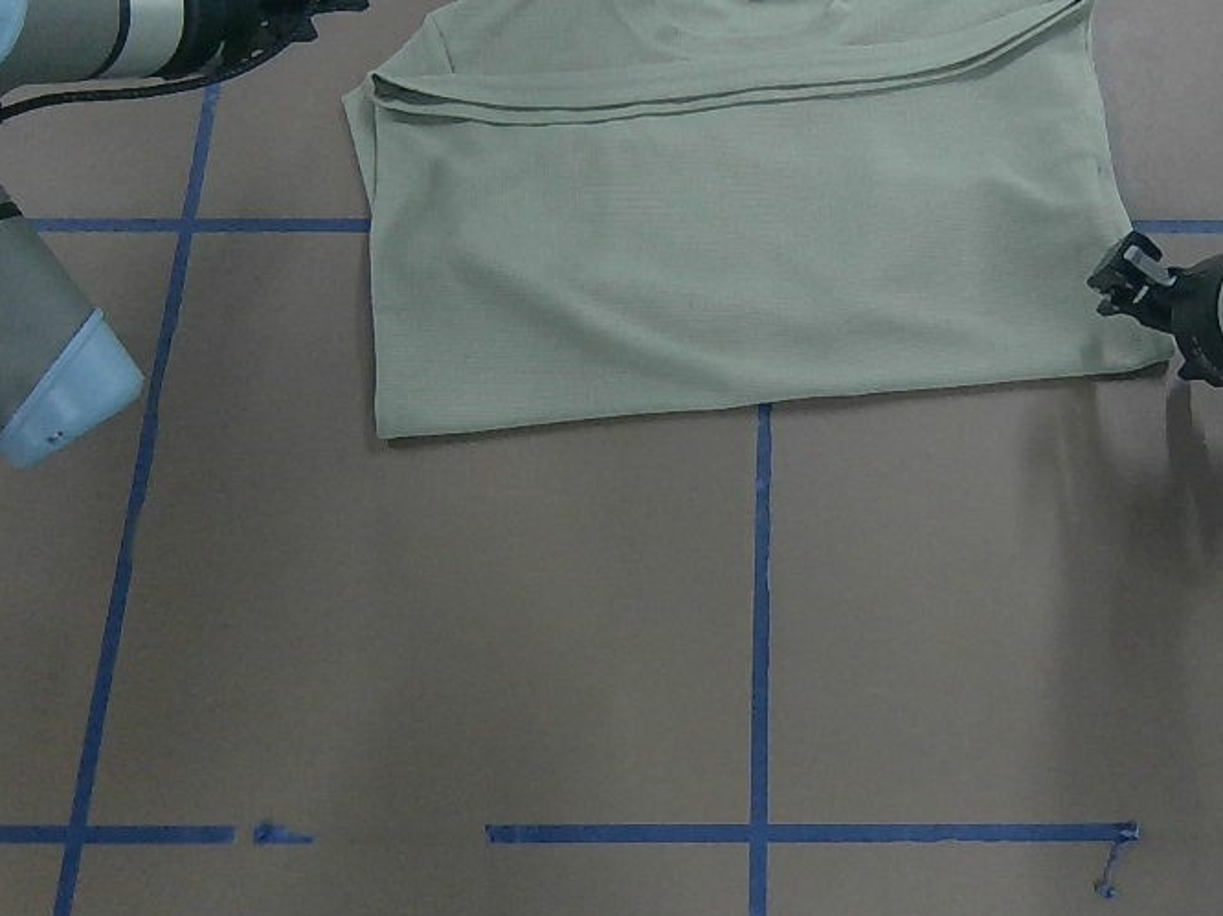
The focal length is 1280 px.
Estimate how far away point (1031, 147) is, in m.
0.903
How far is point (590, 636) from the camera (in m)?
0.797
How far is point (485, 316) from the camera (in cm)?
86.2
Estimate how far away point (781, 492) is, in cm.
83.0
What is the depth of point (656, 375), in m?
0.851
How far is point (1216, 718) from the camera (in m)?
0.787
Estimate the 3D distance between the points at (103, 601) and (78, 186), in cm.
30.2
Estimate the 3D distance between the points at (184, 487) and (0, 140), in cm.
31.1
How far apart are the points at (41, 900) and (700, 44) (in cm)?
68.6
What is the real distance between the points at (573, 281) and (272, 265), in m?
0.214
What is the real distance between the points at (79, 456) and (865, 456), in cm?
50.8
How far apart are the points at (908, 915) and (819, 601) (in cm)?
18.9
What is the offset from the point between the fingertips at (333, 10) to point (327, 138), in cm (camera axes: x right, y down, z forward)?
-3.8, 6.5, 9.6
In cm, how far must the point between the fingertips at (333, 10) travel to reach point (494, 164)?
14.1
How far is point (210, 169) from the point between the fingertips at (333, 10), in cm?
16.5
